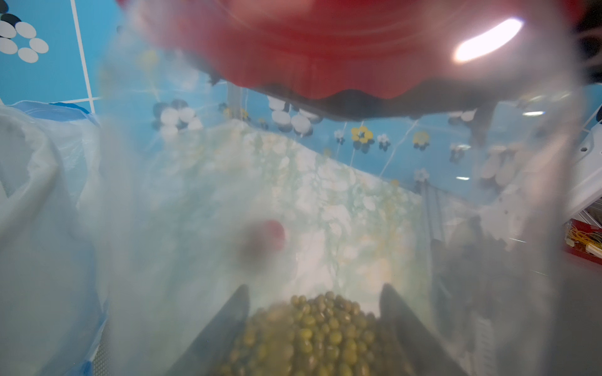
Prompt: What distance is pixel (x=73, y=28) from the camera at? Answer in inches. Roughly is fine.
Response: 15 in.

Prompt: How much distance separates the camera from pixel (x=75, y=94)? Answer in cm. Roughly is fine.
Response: Maybe 40 cm.

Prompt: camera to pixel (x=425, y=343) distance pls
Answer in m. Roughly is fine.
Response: The depth is 0.06 m.

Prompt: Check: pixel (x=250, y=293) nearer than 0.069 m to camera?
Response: nope

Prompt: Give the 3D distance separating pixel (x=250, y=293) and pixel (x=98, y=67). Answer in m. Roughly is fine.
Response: Best guess: 0.55 m.

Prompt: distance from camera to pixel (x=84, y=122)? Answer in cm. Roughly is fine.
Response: It's 17 cm away.

